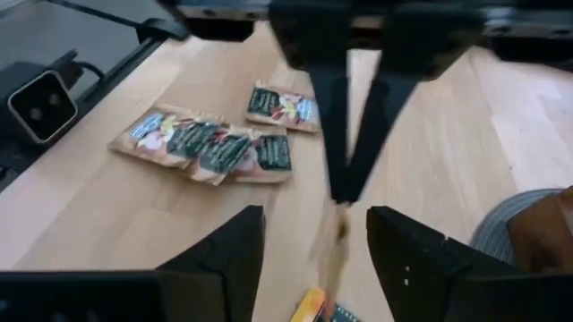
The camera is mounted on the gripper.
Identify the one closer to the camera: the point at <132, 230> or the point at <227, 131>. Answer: point at <132, 230>
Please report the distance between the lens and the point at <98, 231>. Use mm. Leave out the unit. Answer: 195
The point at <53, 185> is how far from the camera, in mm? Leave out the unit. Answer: 209
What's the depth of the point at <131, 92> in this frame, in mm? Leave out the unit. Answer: 282
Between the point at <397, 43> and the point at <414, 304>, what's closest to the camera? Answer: point at <414, 304>
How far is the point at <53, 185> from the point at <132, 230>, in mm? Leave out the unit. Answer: 70
